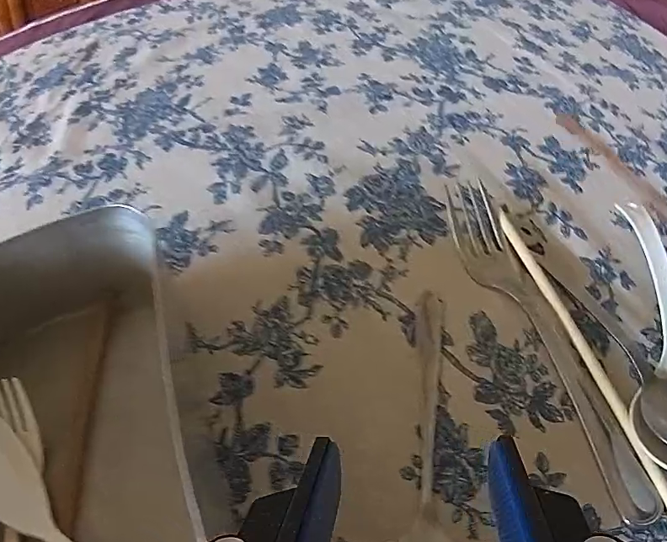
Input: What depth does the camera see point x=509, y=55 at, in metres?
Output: 0.396
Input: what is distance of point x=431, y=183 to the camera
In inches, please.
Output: 10.9
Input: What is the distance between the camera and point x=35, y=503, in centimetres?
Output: 15.6
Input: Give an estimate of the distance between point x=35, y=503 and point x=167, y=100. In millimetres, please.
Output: 293
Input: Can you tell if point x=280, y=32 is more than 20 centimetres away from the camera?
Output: Yes
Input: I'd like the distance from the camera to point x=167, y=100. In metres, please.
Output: 0.361
